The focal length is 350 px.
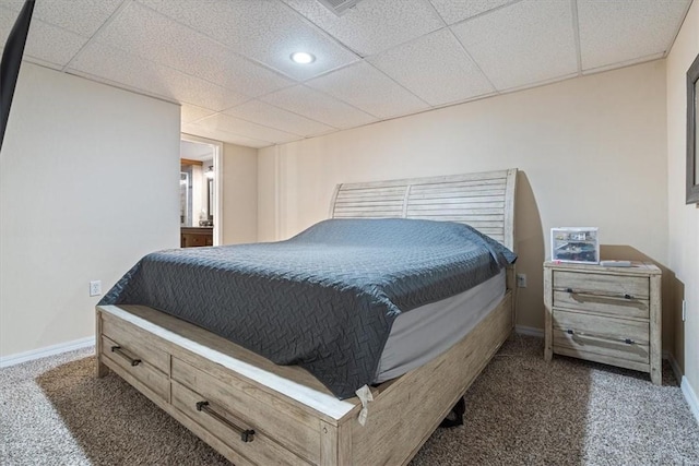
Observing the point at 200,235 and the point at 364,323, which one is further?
the point at 200,235

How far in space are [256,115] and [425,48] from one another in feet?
6.30

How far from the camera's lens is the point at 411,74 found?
8.44 feet

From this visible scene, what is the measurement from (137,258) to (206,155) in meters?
3.38

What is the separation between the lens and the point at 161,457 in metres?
1.39

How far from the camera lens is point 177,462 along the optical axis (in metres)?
1.36

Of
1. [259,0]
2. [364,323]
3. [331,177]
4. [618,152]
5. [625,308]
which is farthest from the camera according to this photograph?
[331,177]

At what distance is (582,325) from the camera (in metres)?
2.19

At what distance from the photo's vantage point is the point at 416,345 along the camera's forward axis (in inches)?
51.0

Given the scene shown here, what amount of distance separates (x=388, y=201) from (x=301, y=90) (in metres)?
1.29

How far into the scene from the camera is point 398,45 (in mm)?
2160

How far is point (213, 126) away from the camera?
12.7ft

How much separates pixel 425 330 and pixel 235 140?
3.96 meters

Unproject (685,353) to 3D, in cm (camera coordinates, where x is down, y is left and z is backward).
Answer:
(66, -185, -192)

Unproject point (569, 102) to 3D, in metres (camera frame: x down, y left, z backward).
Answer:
(-1.00, -1.68, -2.65)

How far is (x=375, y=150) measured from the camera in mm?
3752

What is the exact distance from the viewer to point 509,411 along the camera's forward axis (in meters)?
1.69

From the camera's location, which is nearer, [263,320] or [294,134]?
[263,320]

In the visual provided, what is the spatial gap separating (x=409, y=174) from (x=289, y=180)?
1767 millimetres

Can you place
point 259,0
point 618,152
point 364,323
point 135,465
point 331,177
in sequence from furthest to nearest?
1. point 331,177
2. point 618,152
3. point 259,0
4. point 135,465
5. point 364,323

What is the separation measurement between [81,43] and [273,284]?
2.09 m

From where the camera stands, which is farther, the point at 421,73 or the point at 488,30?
the point at 421,73

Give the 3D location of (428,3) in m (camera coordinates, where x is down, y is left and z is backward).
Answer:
(-1.16, -0.40, -1.76)
